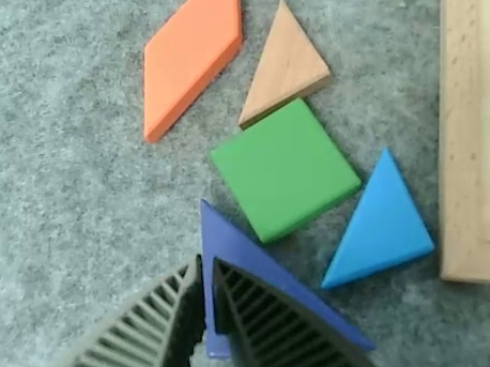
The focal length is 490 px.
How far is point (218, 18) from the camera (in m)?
0.171
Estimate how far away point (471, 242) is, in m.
0.136
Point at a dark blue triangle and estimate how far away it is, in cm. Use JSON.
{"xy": [258, 263], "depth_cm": 13.7}
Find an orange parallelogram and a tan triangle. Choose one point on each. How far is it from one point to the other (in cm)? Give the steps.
Orange parallelogram: pixel (192, 45), depth ~ 17.2 cm
Tan triangle: pixel (282, 65), depth ~ 16.2 cm
Difference across the image ~ 3.3 cm
Depth difference = 17.2 - 16.2 = 1.0 cm
Straight-line distance = sqrt(difference across the image**2 + depth difference**2) = sqrt(3.3**2 + 1.0**2) = 3.4 cm
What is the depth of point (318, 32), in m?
0.171
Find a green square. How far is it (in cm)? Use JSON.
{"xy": [282, 168], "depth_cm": 14.9}
